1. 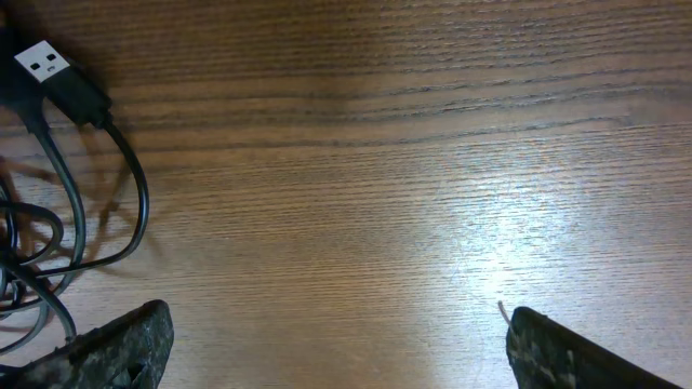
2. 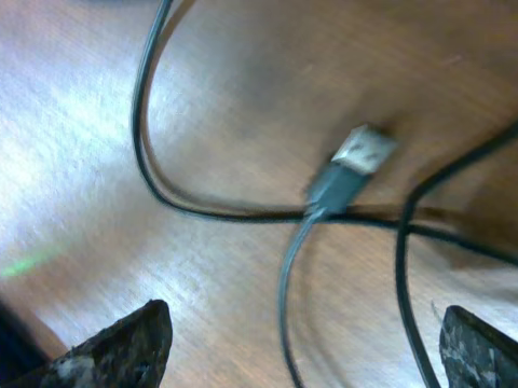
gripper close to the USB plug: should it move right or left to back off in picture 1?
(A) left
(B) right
B

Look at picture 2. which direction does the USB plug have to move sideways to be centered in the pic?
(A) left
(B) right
A

